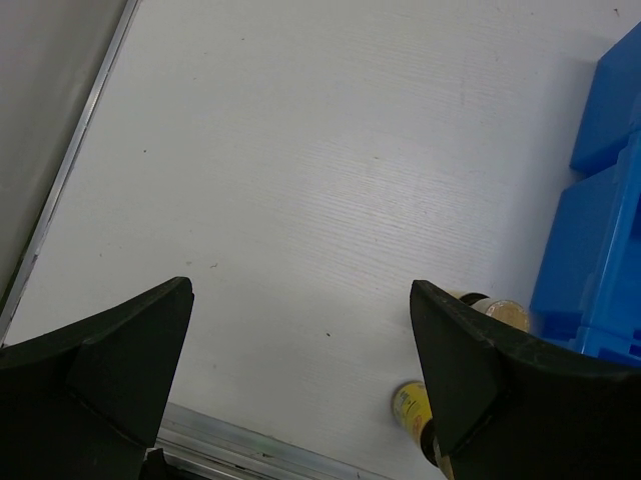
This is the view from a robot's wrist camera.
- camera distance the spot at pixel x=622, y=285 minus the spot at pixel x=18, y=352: 29.9 centimeters.
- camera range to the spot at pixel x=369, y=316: 38.4 centimeters.
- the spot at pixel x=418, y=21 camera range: 42.3 centimeters.
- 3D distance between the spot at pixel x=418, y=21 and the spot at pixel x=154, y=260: 37.8 centimeters.
